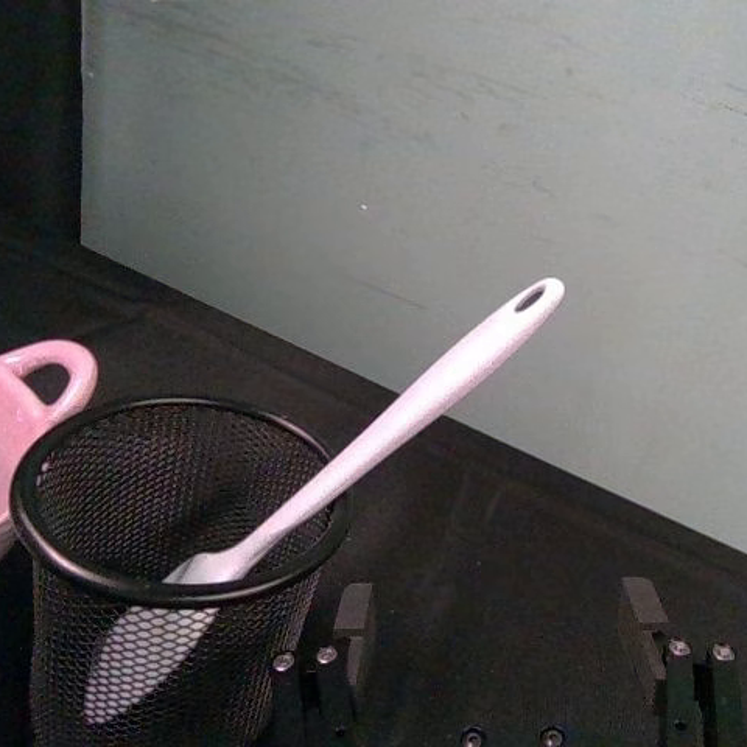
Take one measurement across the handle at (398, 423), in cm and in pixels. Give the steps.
Real span ≈ 13.3 cm
Edges: (240, 562), (561, 282)
Apparent span = √((561 - 240)² + (562 - 282)²) = 426 px
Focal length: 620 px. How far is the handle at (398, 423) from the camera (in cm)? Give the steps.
Depth = focal length × real span / apparent span = 620 × 13.3 / 426 = 19.4 cm
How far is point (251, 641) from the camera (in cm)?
16.5
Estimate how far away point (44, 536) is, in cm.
14.5
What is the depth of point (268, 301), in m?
0.830
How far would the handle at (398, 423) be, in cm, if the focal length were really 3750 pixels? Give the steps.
Depth = focal length × real span / apparent span = 3750 × 13.3 / 426 = 117.1 cm
